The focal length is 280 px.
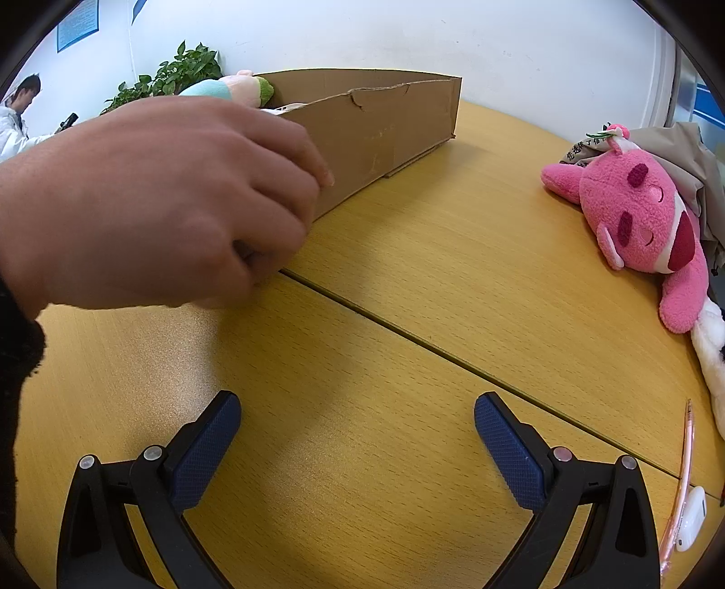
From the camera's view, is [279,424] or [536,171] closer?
[279,424]

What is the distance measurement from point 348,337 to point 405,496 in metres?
0.077

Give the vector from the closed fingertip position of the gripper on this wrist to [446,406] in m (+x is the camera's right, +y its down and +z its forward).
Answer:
(0.037, 0.004, -0.018)

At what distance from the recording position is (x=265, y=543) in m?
0.076

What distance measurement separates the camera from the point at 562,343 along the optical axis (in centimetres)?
12.8

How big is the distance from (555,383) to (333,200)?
0.183 meters

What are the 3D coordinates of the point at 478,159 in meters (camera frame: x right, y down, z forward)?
(0.144, -0.183, 0.274)

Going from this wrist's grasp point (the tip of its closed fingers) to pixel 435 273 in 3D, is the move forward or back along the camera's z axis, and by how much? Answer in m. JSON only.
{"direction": "forward", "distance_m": 0.028}

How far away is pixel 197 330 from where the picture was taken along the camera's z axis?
134 mm

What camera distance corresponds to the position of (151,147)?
5.6 cm

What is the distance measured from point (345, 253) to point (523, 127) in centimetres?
62.2

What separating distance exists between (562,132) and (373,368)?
0.829 m

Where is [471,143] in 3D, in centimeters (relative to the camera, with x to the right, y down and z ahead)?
(15.8, -23.4, 31.2)

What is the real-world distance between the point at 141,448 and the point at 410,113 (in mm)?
296

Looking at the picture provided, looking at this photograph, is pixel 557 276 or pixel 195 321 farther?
pixel 557 276

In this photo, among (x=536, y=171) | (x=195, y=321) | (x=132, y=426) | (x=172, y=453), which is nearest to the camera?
(x=172, y=453)

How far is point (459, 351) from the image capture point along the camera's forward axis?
127 mm

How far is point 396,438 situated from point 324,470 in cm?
3.2

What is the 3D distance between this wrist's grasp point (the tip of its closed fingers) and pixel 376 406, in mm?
18

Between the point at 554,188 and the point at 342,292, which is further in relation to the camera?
the point at 554,188

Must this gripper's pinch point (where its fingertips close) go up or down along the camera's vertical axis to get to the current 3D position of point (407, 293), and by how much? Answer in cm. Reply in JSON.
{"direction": "up", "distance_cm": 4.7}

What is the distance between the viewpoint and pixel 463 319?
138 millimetres

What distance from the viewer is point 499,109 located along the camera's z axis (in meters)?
0.546

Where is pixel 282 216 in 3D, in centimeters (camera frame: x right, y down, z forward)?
(-2.8, -3.6, 9.7)

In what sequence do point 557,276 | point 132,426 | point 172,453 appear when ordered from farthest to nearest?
point 557,276
point 132,426
point 172,453

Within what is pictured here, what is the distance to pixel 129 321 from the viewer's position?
0.137 metres

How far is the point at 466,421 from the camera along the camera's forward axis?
107 mm
